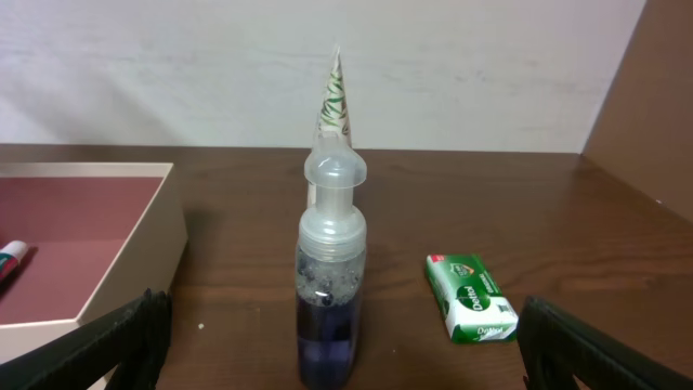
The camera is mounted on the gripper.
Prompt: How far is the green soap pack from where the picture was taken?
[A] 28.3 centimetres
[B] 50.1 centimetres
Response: [A] 28.3 centimetres

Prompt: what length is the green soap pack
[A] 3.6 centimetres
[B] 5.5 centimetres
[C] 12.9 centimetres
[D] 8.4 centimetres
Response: [D] 8.4 centimetres

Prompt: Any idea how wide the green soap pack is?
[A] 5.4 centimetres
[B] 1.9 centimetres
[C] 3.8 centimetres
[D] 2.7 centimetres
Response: [A] 5.4 centimetres

